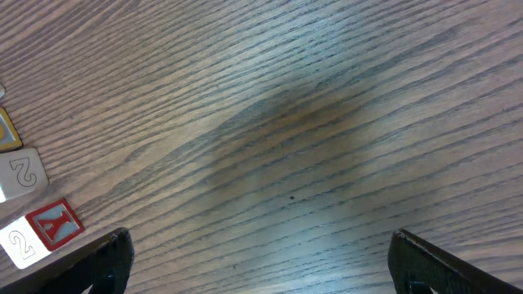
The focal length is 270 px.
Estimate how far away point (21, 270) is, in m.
0.218
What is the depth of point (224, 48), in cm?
15.6
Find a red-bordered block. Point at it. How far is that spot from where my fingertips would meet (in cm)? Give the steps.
Where the fingertips would meet: at (258, 243), depth ≈ 9.5 cm
Red-bordered block: at (53, 220), depth ≈ 18.1 cm
Forward = object depth - fingertip depth = 18.1 - 9.5 = 8.6 cm
Right of the fingertips ≈ -14.2 cm
Down from the fingertips ≈ 1.7 cm
Total distance = √(forward² + right² + down²) = √(8.6² + (-14.2)² + 1.7²) = 16.7 cm
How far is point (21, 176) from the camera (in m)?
0.177
